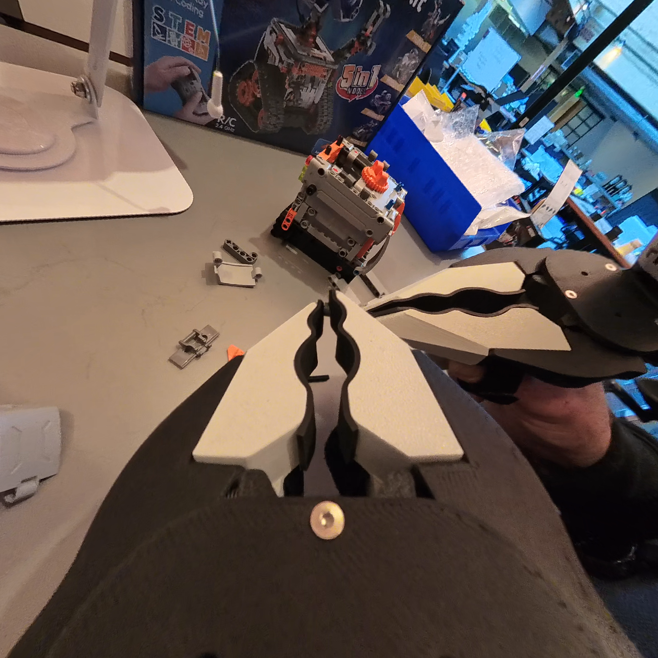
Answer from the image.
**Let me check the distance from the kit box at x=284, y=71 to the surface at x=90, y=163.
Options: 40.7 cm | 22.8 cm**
22.8 cm

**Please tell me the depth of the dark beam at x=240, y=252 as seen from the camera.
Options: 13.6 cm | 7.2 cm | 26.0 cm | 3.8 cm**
26.0 cm

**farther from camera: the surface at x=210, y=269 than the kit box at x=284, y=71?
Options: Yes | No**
No

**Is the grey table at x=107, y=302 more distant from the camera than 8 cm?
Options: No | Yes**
Yes

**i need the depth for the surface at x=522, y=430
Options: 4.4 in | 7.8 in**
7.8 in

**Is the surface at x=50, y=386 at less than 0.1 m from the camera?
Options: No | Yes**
No

